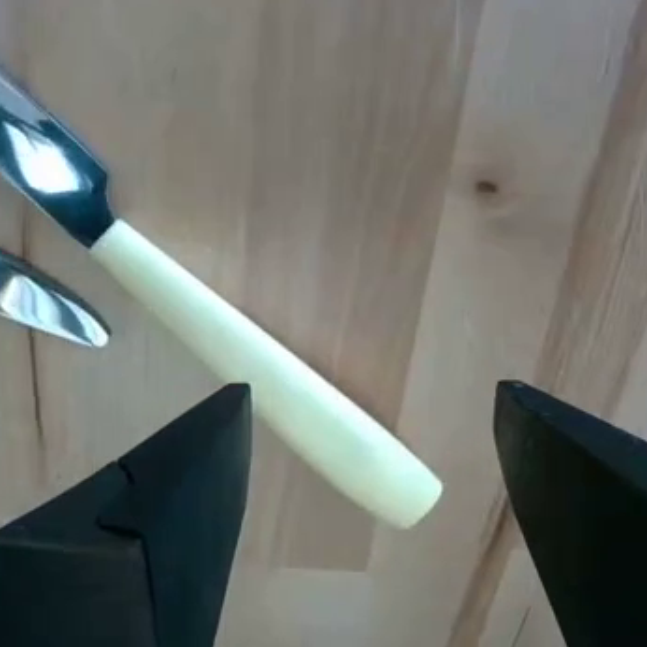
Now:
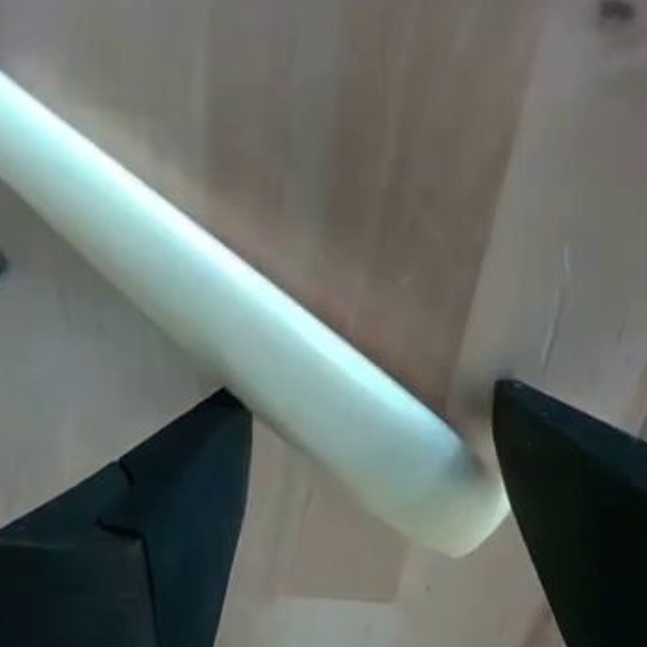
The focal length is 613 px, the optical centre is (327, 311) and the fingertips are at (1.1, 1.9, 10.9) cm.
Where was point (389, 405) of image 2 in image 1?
[353, 419]
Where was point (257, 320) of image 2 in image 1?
[271, 366]
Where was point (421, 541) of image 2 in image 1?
[382, 519]
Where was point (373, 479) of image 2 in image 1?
[344, 471]
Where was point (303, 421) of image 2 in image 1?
[295, 431]
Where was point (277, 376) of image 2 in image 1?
[279, 402]
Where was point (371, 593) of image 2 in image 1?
[351, 564]
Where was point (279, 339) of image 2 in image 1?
[285, 378]
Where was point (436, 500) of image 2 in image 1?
[389, 486]
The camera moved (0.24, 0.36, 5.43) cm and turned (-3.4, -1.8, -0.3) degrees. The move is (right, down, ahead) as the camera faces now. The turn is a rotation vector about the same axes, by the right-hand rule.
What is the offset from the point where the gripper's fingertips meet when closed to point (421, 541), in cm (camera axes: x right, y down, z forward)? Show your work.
Match in image 1: (382, 519)
Lens distortion: small
Corrected for the turn = (382, 519) rotated by (3.4, 1.8, 0.3) degrees = (399, 480)
Disparity in y = 480 - 541 = -61 px
Pixels from centre = 480 - 311 = 169 px
Depth = (focal length · move down - pixels from centre · move ahead) / disparity = (613 · 0.36 - 169 · 5.43) / (-61) = (220.68 - 917.67) / (-61) = -696.99 / (-61) = 11.4 cm
Right of the camera = (x - centre x) · depth / focal length = (421 - 327) · 11.4 / 613 = 1.7 cm
Down from the camera = (y - centre y) · depth / focal length = (541 - 311) · 11.4 / 613 = 4.3 cm
Offset = (right, down, depth) - fingertips = (1.7, 4.3, 11.4) - (1.1, 1.9, 10.9) = (0.6, 2.4, 0.5) cm
Between the fingers? no
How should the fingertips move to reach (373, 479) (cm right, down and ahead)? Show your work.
Match in image 1: (344, 471)
Lens distortion: small
Corrected for the turn = (344, 471) rotated by (3.4, 1.8, 0.3) degrees = (362, 433)
Disparity in y = 433 - 479 = -46 px
Pixels from centre = 433 - 311 = 122 px
Depth = (focal length · move down - pixels from centre · move ahead) / disparity = (613 · 0.36 - 122 · 5.43) / (-46) = (220.68 - 662.46) / (-46) = -441.78 / (-46) = 9.6 cm
Right of the camera = (x - centre x) · depth / focal length = (373 - 327) · 9.6 / 613 = 0.7 cm
Down from the camera = (y - centre y) · depth / focal length = (479 - 311) · 9.6 / 613 = 2.6 cm
Offset = (right, down, depth) - fingertips = (0.7, 2.6, 9.6) - (1.1, 1.9, 10.9) = (-0.4, 0.7, -1.3) cm
Between the fingers? yes
